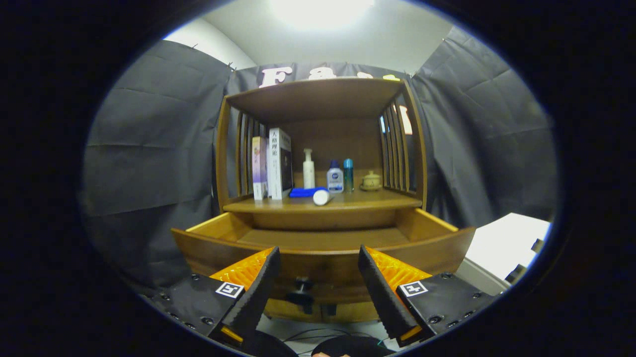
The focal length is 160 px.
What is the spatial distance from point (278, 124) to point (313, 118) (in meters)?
0.179

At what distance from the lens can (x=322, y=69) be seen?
43.35 inches

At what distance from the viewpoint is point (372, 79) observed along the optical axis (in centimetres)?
34.8

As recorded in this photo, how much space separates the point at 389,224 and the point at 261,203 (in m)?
0.422

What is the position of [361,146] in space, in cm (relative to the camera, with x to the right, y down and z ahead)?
(18.3, -20.7, 71.4)

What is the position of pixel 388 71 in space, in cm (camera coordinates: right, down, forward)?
(66.6, -130.7, 112.5)

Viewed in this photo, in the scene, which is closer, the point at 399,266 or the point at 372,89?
the point at 399,266

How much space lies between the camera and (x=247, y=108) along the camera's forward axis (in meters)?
0.493

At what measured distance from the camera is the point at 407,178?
45.6 cm

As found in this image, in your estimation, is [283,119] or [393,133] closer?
[393,133]

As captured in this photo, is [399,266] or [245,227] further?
[245,227]

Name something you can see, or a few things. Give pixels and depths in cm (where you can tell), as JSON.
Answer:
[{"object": "white cap", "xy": [321, 198], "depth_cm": 42.0}, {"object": "drawer", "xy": [323, 247]}, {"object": "blue cap", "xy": [335, 163], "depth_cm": 61.8}, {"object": "desk", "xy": [387, 202], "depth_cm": 39.9}]

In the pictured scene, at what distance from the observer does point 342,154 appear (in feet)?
2.379

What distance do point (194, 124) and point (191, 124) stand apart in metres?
0.024

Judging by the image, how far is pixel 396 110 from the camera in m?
0.453

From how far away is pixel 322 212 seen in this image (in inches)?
14.91

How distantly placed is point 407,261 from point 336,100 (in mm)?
569

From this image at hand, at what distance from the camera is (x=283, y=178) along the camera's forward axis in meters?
0.568
